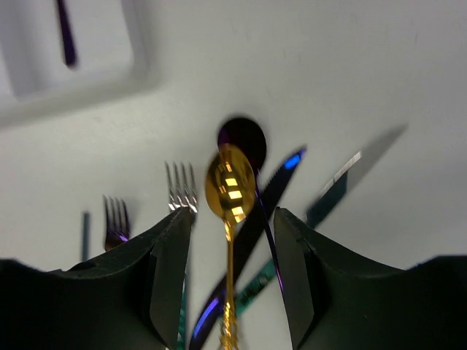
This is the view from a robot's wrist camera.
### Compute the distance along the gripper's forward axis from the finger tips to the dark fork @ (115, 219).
0.052 meters

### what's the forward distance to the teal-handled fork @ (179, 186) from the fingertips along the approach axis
0.071 meters

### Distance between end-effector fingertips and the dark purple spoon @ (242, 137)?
0.104 meters

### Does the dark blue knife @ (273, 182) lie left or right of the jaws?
right

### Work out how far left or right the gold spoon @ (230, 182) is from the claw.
0.001 meters left

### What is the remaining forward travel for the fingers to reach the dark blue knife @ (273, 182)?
0.071 meters

